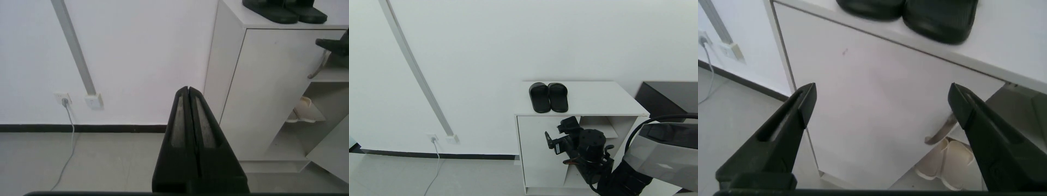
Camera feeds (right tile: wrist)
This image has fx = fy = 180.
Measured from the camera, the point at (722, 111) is 848 millimetres away.
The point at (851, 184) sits 728 millimetres from the camera.
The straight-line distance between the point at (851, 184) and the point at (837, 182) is 56 millimetres.
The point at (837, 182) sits 730 millimetres from the camera.
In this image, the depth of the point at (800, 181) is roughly 712 millimetres.
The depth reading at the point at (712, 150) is 746 millimetres.
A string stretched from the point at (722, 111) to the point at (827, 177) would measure 601 millimetres.
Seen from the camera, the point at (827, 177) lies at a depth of 742 millimetres.
